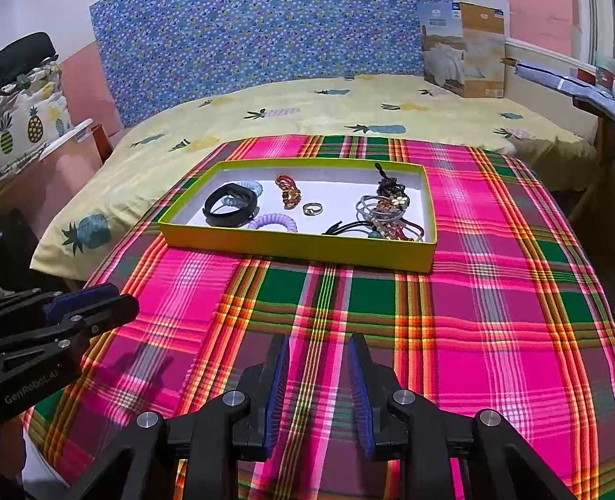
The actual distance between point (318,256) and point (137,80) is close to 154.4 cm.
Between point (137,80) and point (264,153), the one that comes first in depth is point (264,153).
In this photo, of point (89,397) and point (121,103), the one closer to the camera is point (89,397).
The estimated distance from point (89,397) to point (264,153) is 42.4 cm.
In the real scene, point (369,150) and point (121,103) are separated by 147.5 cm, point to point.
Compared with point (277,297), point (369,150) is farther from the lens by 20.1 cm.
